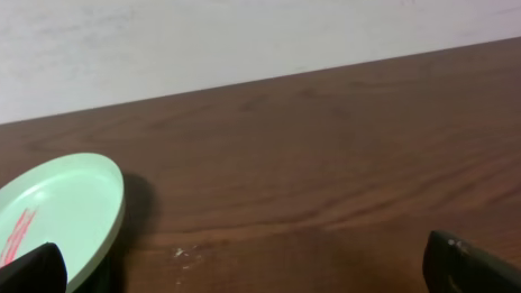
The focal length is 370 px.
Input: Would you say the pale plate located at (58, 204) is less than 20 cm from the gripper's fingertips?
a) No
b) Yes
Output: a
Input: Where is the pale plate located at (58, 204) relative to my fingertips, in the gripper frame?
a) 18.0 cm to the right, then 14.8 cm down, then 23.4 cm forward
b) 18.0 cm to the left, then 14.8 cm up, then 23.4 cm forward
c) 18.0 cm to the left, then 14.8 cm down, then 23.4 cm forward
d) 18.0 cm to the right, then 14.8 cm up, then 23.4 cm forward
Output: c
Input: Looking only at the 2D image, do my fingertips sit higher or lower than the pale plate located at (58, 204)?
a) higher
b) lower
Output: b
